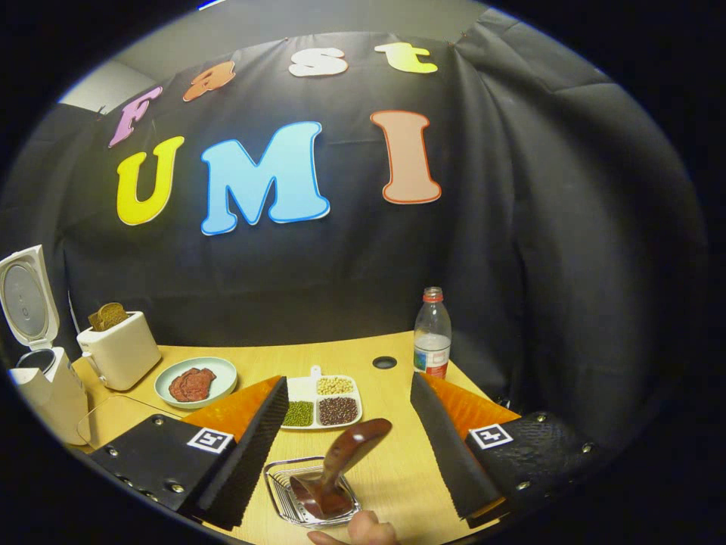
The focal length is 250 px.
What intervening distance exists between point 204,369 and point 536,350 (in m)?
0.834

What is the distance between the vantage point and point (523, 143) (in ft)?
1.438

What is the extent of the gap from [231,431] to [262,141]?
67.0 centimetres

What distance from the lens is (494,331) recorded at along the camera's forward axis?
62.1 cm

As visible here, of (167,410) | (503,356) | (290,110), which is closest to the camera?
(167,410)

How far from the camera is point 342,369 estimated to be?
19.29 inches

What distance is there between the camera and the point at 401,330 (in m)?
0.644

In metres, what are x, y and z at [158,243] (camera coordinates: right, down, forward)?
(-0.598, -0.103, 0.520)

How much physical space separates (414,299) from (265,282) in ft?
1.272

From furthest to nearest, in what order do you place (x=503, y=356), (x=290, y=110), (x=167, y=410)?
1. (x=503, y=356)
2. (x=290, y=110)
3. (x=167, y=410)

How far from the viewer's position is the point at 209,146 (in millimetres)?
495

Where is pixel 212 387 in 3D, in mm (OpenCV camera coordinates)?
(-319, 281, 389)

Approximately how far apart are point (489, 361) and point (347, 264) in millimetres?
545

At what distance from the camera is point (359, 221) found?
55.9 centimetres

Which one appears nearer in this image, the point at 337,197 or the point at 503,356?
the point at 337,197

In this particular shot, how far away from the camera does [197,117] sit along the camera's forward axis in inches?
18.49

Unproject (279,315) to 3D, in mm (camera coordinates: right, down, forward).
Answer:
(-215, 126, 592)

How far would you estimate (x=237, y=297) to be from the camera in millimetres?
571

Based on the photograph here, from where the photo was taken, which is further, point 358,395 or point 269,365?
point 269,365

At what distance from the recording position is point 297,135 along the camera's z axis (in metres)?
0.505

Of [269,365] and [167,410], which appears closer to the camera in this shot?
[167,410]

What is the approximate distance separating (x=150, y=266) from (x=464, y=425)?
2.704 feet

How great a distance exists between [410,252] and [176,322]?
0.717m
